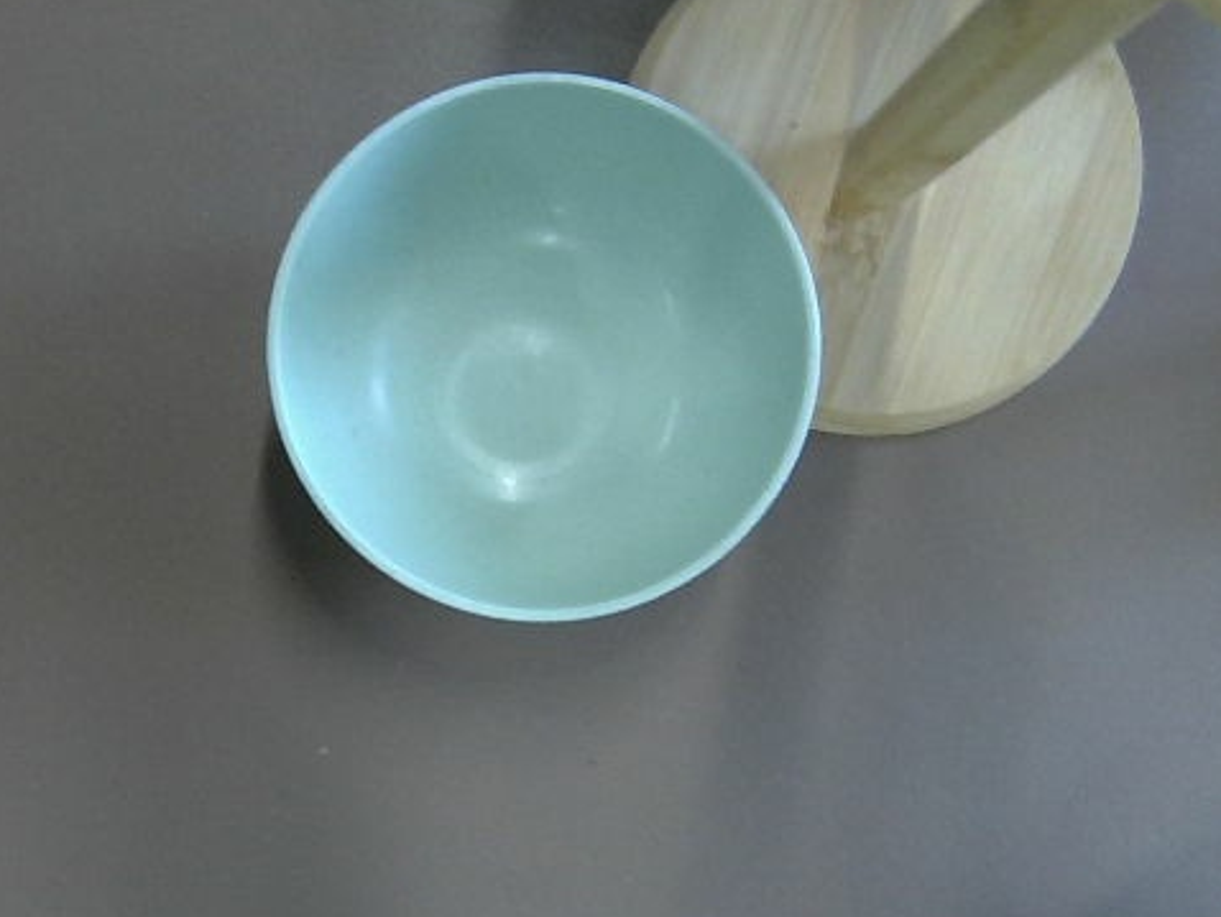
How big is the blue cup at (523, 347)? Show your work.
Physical span ~ 13.3 cm
Opposite edges: (269, 347), (818, 347)
Span in pixels = 818 - 269 = 549 px
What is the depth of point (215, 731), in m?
0.34
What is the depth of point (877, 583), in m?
0.34
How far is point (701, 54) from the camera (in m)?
0.33
